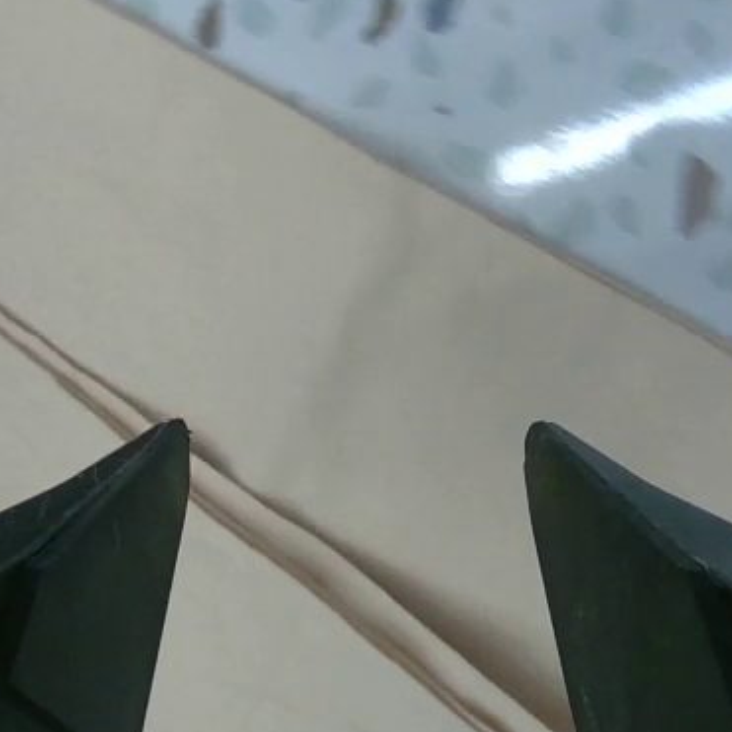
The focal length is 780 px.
> Determine if the end effector, advanced 8.2 inches along its pointing direction, would still be short of the cloth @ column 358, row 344. Write 1 for yes and 0 for no.
0
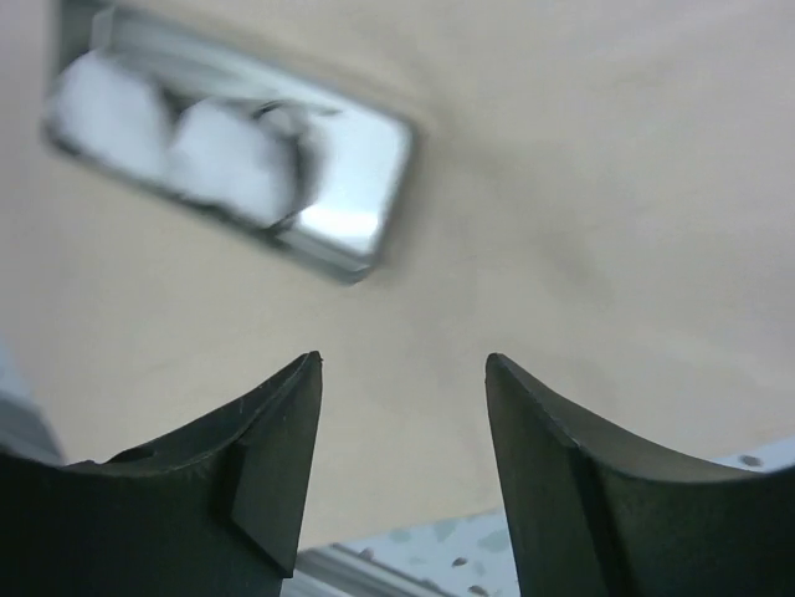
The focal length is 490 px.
> Determine if the end effector, advanced 4 inches along its pointing direction, would still be short of the small silver metal tray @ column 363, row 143. Write 1 for yes and 0 for no.
1
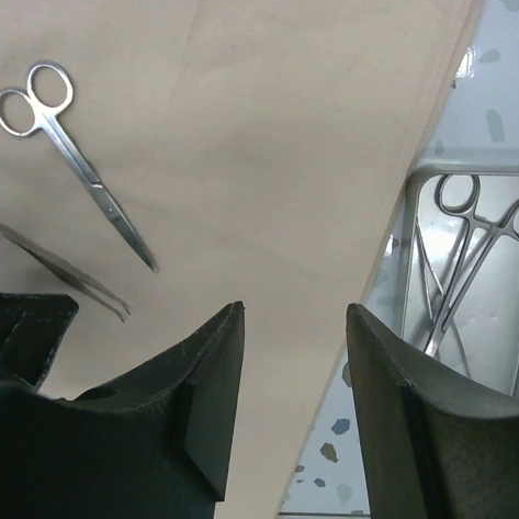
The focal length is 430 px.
> Determine if the end effector, advanced 1 inch along its pointing direction, would still be short of the metal tray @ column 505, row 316. Write 1 for yes and 0 for no.
1
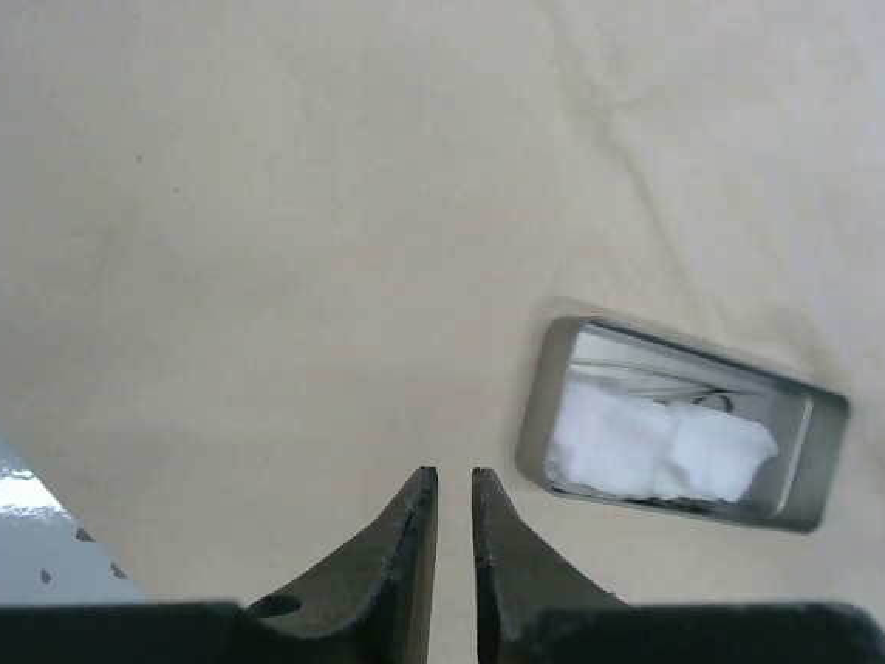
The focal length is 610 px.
> Determine if the end effector, advanced 15 inches along its pointing direction, would still be short of the small silver metal tray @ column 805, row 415. Write 1 for yes and 0 for no.
0
